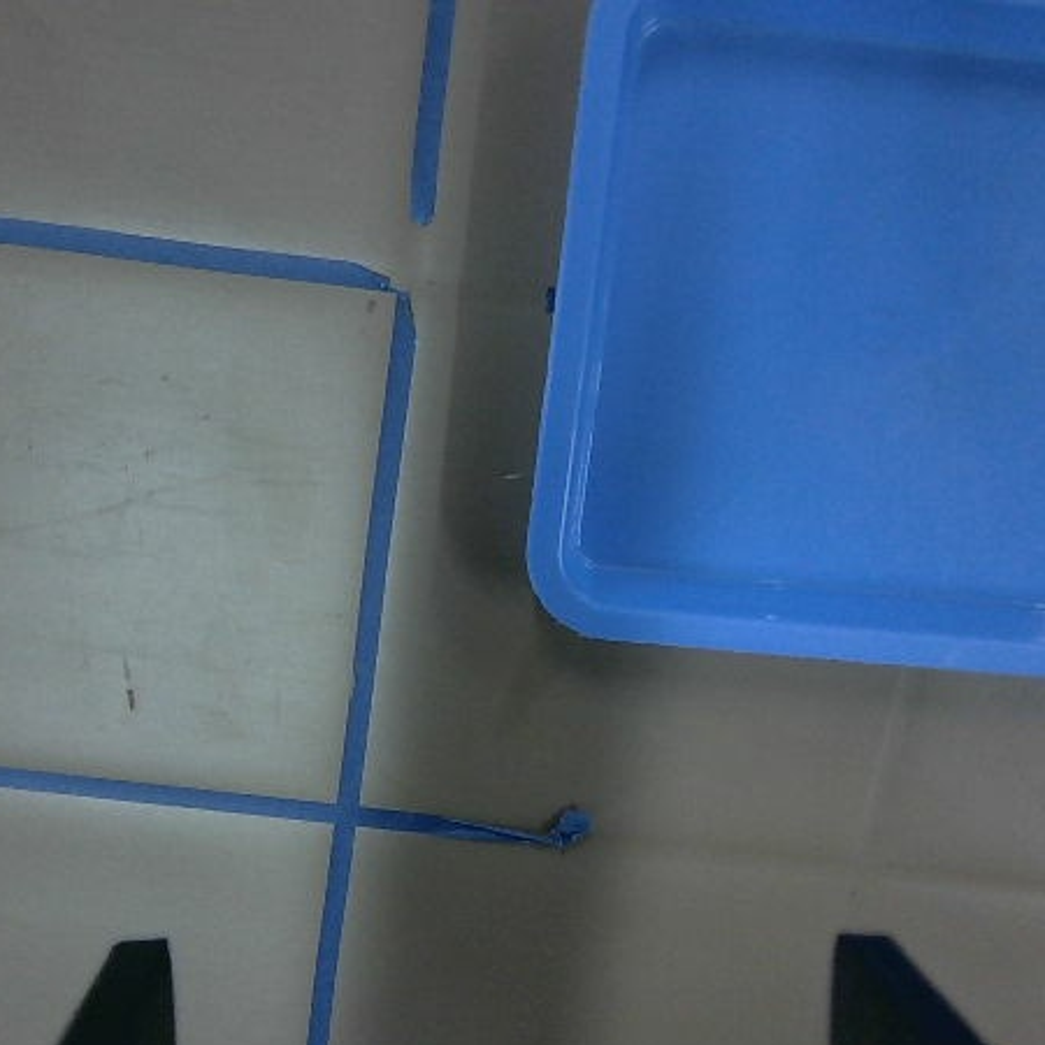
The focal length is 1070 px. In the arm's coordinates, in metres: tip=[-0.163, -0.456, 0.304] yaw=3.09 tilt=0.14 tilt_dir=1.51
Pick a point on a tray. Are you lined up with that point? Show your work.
Tray: at (860, 323)
Going straight down, the gripper lands at: (453, 518)
Error right in the picture ≈ 0.167 m
Error up in the picture ≈ 0.081 m
Picture right, in the arm's axes = (cos(yaw), sin(yaw)) = (cos(3.09), sin(3.09)) = (-0.999, 0.052)
Picture up, in the arm's axes = (-sin(yaw), cos(yaw)) = (-0.052, -0.999)
Move = error right * picture right + error up * picture up = 0.167 * (-0.999, 0.052) + 0.081 * (-0.052, -0.999) = (-0.171, -0.072) m
New position = tip + move = (-0.163, -0.456) + (-0.171, -0.072) = (-0.334, -0.528) m
Length of the move = sqrt((-0.171)^2 + (-0.072)^2) = 0.186 m
Lined up (within 0.02 m)? 0.186 >= 0.02, so no
